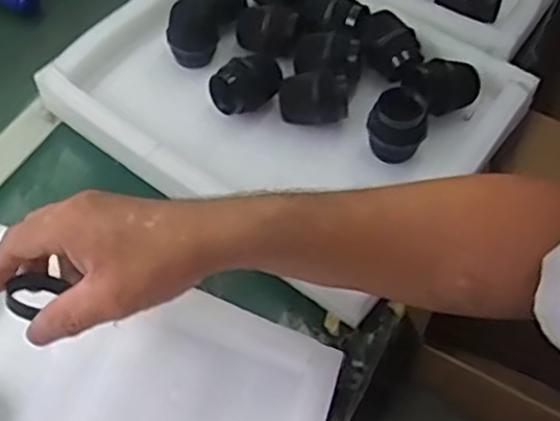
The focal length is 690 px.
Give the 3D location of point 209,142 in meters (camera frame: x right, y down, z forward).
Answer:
(-0.064, -0.062, 0.623)

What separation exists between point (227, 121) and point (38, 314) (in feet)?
0.923

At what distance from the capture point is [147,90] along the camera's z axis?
621 millimetres

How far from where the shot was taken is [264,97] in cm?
60.1

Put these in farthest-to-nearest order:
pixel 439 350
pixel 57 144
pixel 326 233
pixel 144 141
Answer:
1. pixel 439 350
2. pixel 57 144
3. pixel 144 141
4. pixel 326 233

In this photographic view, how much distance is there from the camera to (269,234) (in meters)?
0.386

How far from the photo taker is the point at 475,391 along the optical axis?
2.392ft

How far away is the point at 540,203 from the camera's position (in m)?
0.429

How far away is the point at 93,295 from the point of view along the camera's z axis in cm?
37.6

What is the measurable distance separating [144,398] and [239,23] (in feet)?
1.173

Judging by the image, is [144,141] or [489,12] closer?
[144,141]

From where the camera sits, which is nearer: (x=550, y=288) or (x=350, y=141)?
(x=550, y=288)

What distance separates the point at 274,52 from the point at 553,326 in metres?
0.363

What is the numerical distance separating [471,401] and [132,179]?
41.1cm

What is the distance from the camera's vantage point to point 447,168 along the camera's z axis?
25.35 inches

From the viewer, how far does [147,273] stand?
0.374 m

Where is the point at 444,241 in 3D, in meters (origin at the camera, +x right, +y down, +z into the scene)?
(0.096, 0.018, 0.413)

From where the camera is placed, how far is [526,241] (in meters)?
0.419

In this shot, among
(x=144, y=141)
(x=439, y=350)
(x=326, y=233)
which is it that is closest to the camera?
(x=326, y=233)

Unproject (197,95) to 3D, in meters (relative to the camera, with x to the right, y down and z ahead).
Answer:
(-0.075, -0.104, 0.623)

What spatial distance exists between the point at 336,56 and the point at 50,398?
1.192ft

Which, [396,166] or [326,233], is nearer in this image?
[326,233]

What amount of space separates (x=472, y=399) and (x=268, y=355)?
1.060 feet
